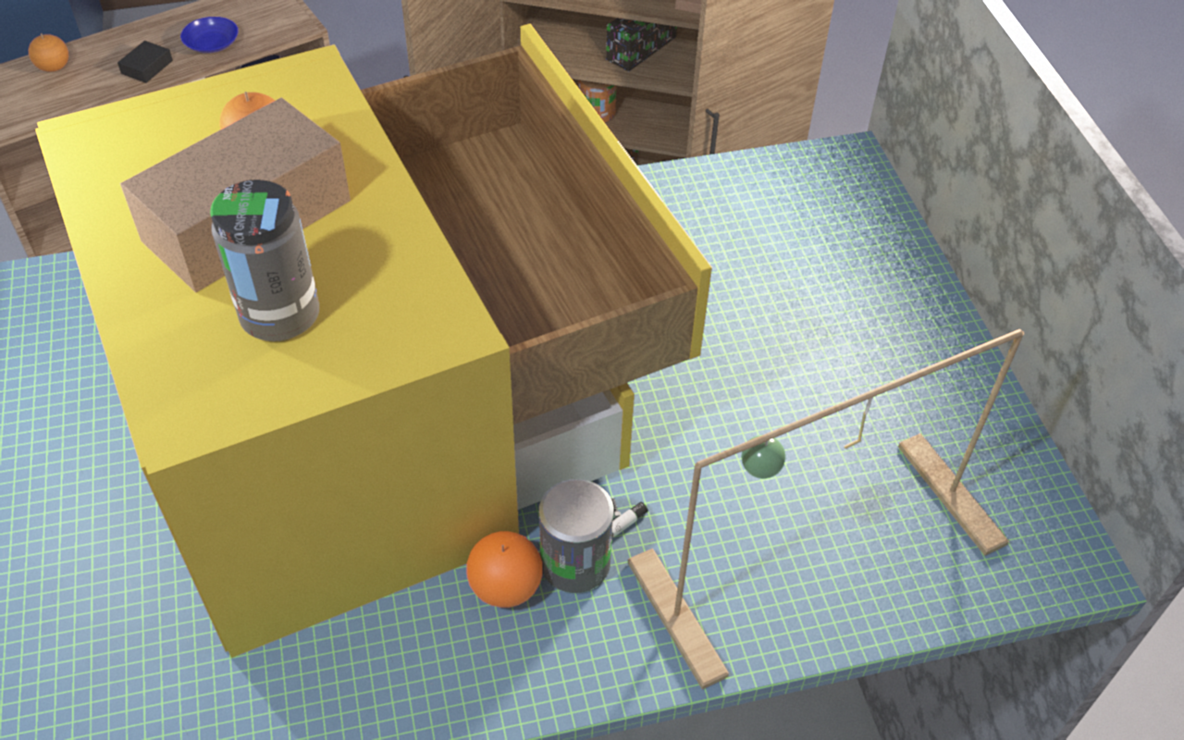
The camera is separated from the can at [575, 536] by 1.22 meters.
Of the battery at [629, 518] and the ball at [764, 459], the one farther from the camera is the battery.
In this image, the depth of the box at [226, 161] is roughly 1.13 meters.
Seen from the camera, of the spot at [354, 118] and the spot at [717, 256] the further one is the spot at [717, 256].
